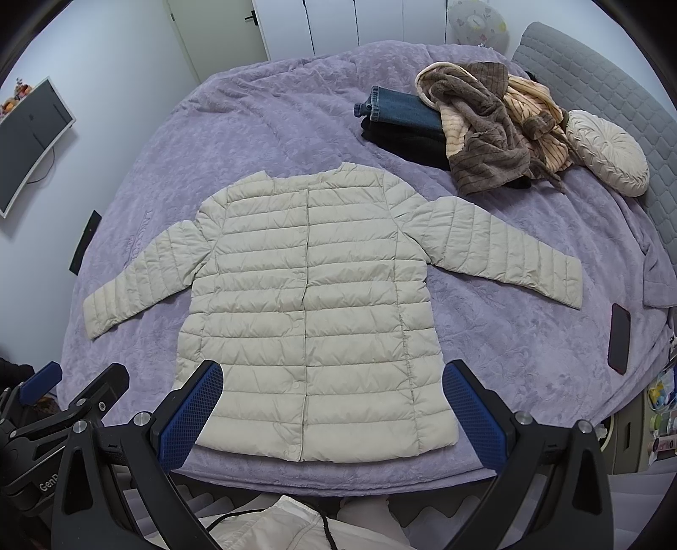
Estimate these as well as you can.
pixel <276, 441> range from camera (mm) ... 290
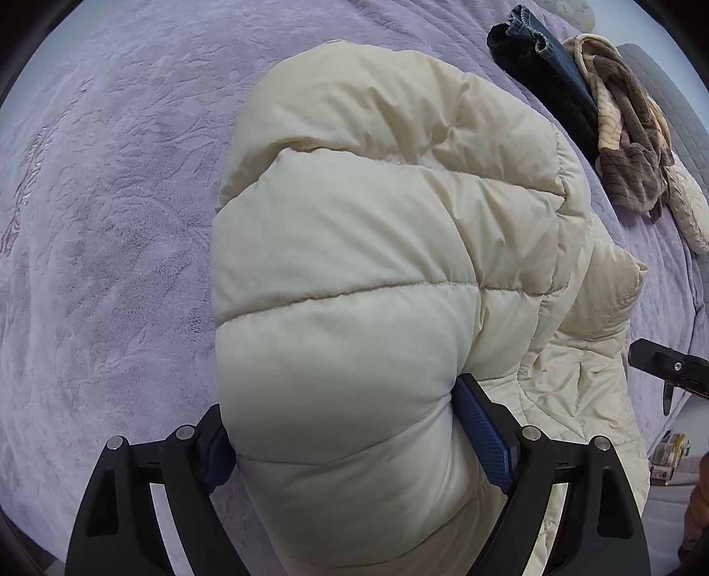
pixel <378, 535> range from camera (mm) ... 67
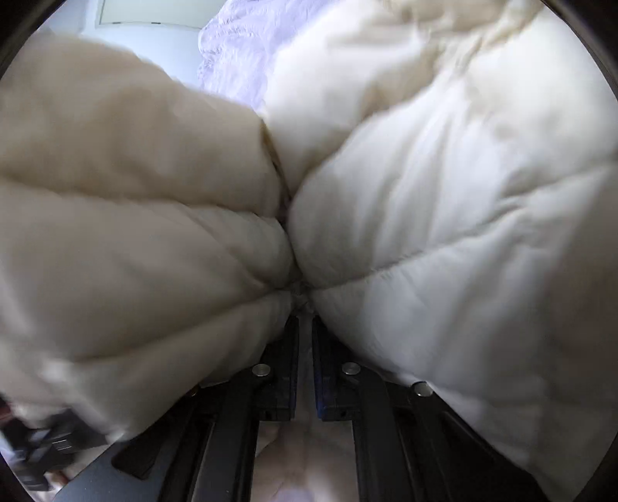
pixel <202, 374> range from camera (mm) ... 61
